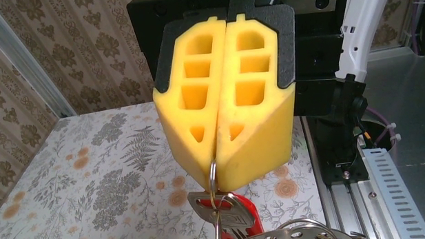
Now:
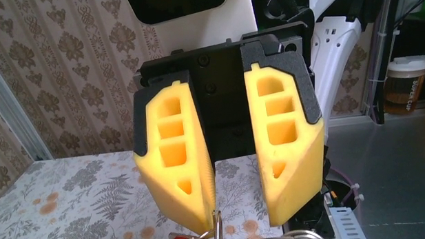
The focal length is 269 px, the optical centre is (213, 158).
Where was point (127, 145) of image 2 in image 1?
[147, 96]
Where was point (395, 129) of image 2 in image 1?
out of view
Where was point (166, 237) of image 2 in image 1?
[197, 185]
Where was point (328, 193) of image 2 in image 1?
[361, 135]
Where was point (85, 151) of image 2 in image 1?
[106, 105]
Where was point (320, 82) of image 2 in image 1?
[362, 9]
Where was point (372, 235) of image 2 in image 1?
[409, 176]
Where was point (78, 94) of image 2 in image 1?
[92, 45]
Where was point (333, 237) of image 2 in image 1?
[367, 178]
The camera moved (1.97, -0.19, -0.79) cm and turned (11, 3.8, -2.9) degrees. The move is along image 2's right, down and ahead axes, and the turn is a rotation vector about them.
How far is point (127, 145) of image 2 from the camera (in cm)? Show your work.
Same point in image 1: (147, 96)
Lens distortion: small
Without the rotation = (147, 96) rotated by (-11, -3.8, 2.9) degrees = (132, 144)
Shift in x = 132 − 127 = 5 px, too small to triangulate
Depth ≈ 86.5 cm
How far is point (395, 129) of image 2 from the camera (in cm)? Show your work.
Same point in image 1: out of view, so can't triangulate
Depth ≈ 66.9 cm
